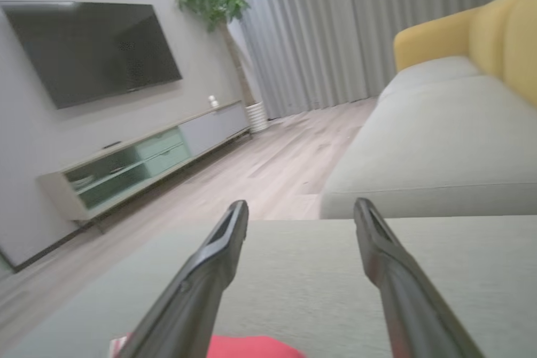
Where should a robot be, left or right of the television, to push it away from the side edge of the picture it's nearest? left
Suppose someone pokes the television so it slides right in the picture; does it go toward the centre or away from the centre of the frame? toward the centre
